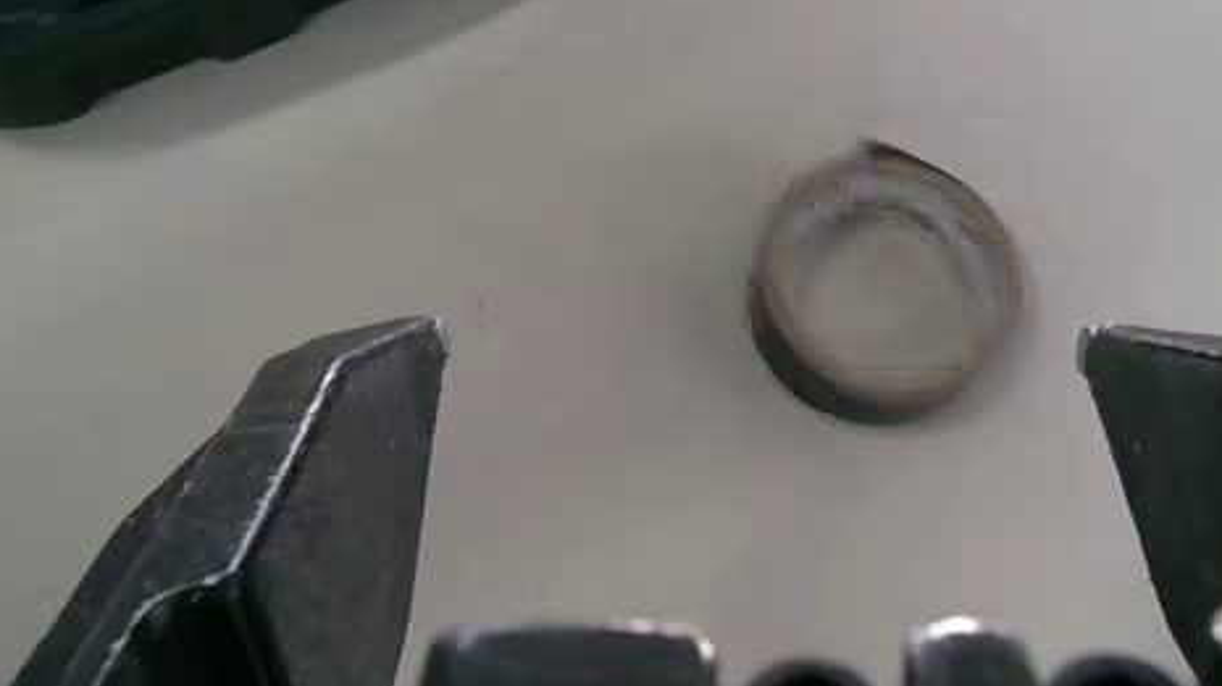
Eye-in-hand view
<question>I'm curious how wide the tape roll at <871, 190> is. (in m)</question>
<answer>0.048 m.</answer>
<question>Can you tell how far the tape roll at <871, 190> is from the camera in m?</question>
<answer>0.200 m.</answer>
